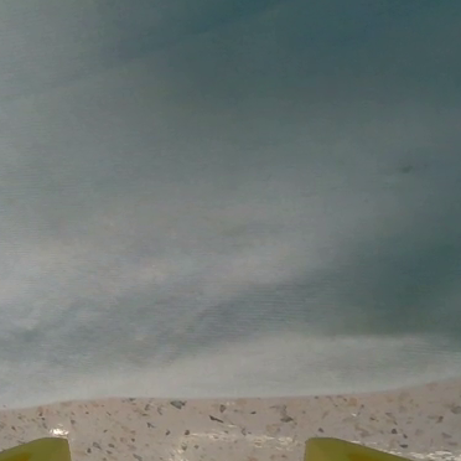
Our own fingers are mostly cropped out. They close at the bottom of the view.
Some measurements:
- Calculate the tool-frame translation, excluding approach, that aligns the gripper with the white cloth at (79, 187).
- left by 0.025 meters, then up by 0.041 meters
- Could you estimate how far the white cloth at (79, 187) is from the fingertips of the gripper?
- 0.065 meters
